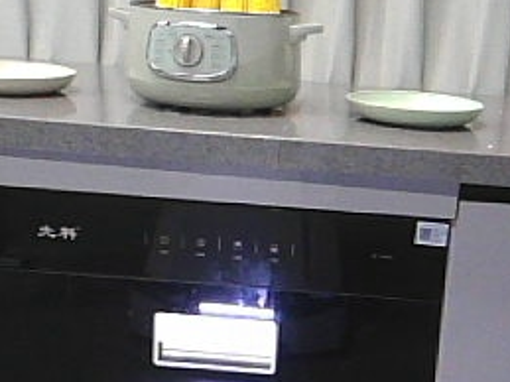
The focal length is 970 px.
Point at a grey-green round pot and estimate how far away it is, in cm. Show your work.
Pixel: (207, 60)
Edges: (126, 53), (297, 63)
Apparent size = sqrt((297 - 126)**2 + (63 - 53)**2) = 171 px
True size ~ 23.1 cm
Depth = focal length * true size / apparent size = 970 * 23.1 / 171 = 131.0 cm
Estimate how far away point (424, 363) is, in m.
1.289
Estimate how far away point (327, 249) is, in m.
1.244
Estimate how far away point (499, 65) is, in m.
1.770
